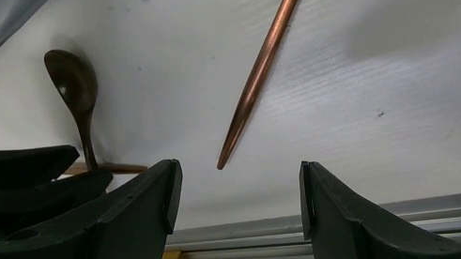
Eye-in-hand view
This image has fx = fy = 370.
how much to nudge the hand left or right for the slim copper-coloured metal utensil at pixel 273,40 Roughly 15 mm right.
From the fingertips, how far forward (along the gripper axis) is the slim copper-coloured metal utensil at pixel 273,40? 62 mm or so.
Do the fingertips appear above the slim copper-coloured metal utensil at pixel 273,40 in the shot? No.
